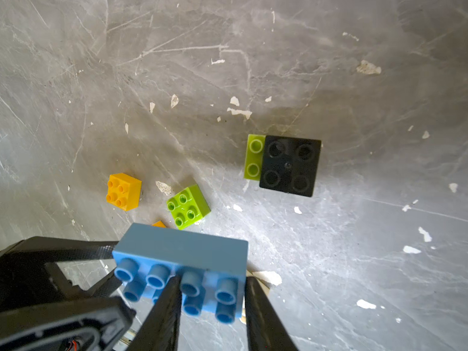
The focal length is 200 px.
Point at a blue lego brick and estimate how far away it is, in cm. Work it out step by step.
Location: (155, 254)
Edge pixels: (116, 262), (244, 283)
Apparent span = sqrt((244 - 116)**2 + (283 - 262)**2) = 130 px
Real span ~ 6.0 cm
Distance = focal length * real span / apparent span = 200 * 6.0 / 130 = 9.2 cm
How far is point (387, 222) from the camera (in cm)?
15.5
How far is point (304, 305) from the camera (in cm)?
18.5
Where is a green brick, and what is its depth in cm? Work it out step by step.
Location: (187, 206)
Edge pixels: (172, 215), (204, 198)
Apparent span = sqrt((204 - 172)**2 + (215 - 198)**2) = 36 px
Real span ~ 3.6 cm
Distance = focal length * real span / apparent span = 200 * 3.6 / 36 = 20.0 cm
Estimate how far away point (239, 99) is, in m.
0.190
